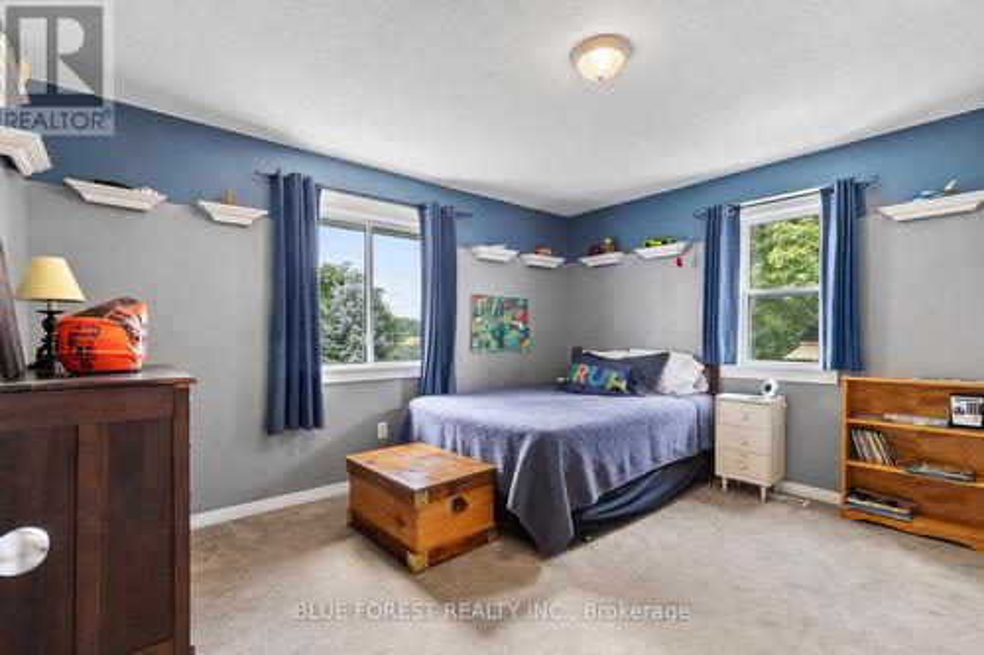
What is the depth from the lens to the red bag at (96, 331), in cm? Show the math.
Opposite edges: (55, 335), (147, 335)
True span across the line of sight: about 25.9 cm
Span in pixels = 147 - 55 = 92 px
Focal length: about 460 px
Distance from the camera = focal length * true span / span in pixels = 460 * 25.9 / 92 = 129.5 cm
